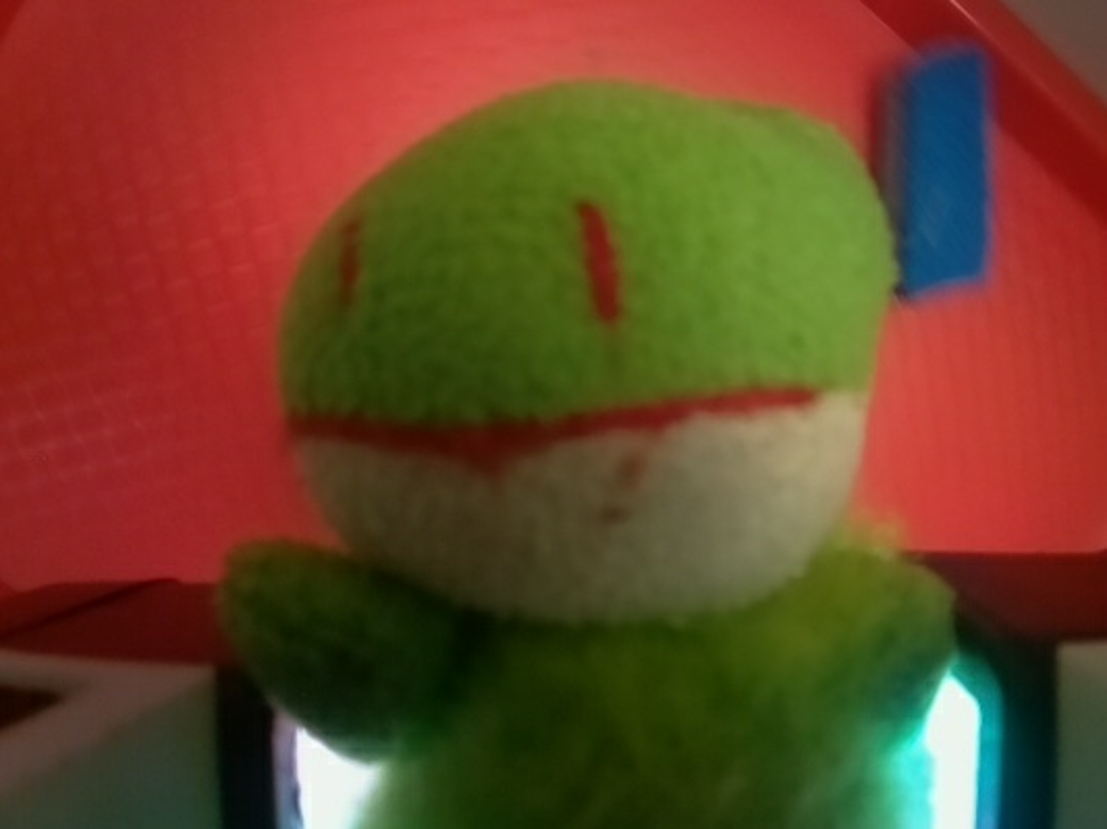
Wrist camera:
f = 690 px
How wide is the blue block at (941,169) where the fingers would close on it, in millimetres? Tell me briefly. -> The blue block at (941,169) is roughly 35 mm across.
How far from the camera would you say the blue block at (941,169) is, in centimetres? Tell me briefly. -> In camera coordinates, the blue block at (941,169) has a depth of 20.7 cm.
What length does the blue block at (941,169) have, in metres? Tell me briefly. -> The longest measurement of the blue block at (941,169) is around 0.077 m.
